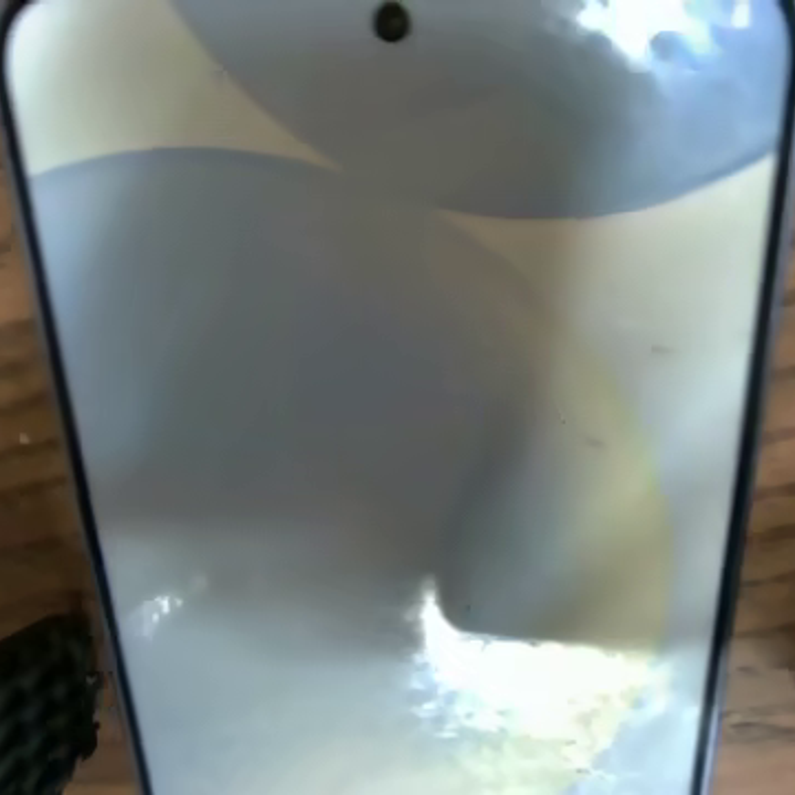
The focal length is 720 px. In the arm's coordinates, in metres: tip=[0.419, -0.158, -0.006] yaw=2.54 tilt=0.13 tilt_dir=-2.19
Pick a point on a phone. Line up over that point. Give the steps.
Phone: at (458, 707)
Going straight down, the gripper lands at: (429, 652)
Error right in the image ≈ 0.004 m
Error up in the image ≈ -0.004 m
Image right, in the arm's axes = (cos(yaw), sin(yaw)) = (cos(2.54), sin(2.54)) = (-0.824, 0.566)
Image up, in the arm's axes = (-sin(yaw), cos(yaw)) = (-0.566, -0.824)
Move = error right * image right + error up * image up = 0.004 * (-0.824, 0.566) + (-0.004) * (-0.566, -0.824) = (-0.001, 0.006) m
Target = tip + move = (0.419, -0.158) + (-0.001, 0.006) = (0.418, -0.152) m
Length of the move = sqrt((-0.001)^2 + 0.006^2) = 0.006 m
Lined up before the move (within 0.02 m)? 0.006 < 0.02, so yes
